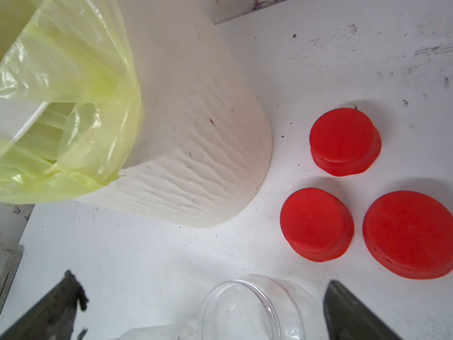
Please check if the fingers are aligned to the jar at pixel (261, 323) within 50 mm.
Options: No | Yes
No
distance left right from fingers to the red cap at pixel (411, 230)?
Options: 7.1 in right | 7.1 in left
7.1 in right
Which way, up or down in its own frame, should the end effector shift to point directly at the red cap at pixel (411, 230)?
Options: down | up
down
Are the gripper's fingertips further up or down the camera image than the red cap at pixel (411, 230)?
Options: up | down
down
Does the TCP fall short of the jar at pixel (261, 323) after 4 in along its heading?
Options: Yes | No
No
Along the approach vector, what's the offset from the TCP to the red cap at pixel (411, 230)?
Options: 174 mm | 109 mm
109 mm
